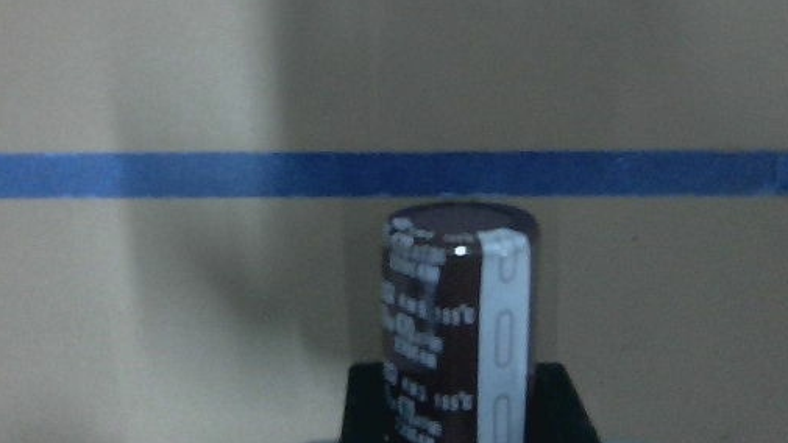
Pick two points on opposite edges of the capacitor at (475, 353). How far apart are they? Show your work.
Real size ≈ 2.8 cm
Edges: (384, 350), (530, 356)
Apparent size = √((530 − 384)² + (356 − 350)²) = 146 px
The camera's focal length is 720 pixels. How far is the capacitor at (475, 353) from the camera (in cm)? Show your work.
Distance from the camera = focal length × real size ÷ apparent size = 720 × 2.8 ÷ 146 = 13.8 cm
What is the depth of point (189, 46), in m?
0.152
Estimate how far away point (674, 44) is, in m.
0.149
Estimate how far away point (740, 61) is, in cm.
14.9
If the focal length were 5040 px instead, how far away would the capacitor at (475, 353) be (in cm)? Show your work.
Distance from the camera = focal length × real size ÷ apparent size = 5040 × 2.8 ÷ 146 = 96.7 cm
